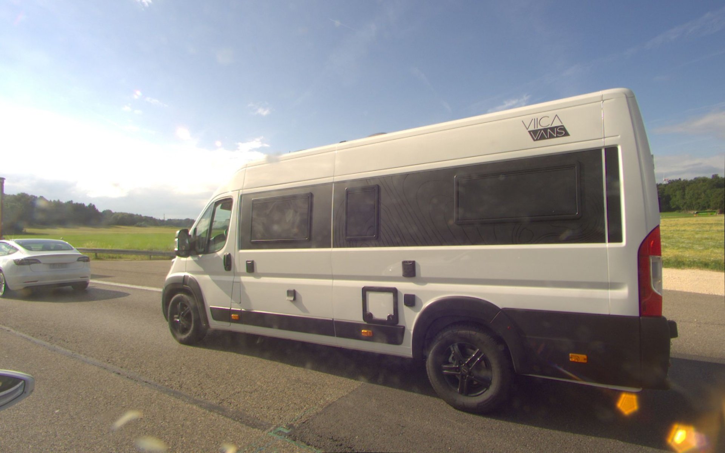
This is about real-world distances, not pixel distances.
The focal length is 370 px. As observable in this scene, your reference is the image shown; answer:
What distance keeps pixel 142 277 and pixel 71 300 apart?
4722mm

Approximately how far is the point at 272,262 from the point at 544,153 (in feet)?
9.74

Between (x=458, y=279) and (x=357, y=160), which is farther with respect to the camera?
(x=357, y=160)

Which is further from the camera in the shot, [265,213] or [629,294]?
[265,213]

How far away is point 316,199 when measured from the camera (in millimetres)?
4074

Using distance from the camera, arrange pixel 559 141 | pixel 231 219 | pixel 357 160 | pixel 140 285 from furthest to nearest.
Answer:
pixel 140 285 > pixel 231 219 > pixel 357 160 > pixel 559 141

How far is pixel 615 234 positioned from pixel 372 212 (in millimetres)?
2198

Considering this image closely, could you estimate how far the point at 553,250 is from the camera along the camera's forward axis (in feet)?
9.14

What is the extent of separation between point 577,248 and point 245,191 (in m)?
3.65

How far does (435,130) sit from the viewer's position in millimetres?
3395

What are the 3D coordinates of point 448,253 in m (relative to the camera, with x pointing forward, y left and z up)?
(3.18, -0.73, -0.16)

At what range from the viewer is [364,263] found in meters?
3.62

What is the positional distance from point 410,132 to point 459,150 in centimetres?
56

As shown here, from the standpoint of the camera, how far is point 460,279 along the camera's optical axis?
123 inches

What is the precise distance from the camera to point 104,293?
982 cm

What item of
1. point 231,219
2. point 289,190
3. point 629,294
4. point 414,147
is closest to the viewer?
point 629,294

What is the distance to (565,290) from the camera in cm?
272

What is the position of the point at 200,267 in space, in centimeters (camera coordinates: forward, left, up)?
(499, 219, -44)

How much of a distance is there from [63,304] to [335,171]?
792 cm

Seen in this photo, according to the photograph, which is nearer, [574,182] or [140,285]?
[574,182]

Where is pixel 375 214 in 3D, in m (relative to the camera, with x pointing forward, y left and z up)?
(3.80, -0.13, 0.19)

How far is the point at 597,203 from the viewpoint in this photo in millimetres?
2633

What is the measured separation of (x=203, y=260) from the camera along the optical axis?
196 inches
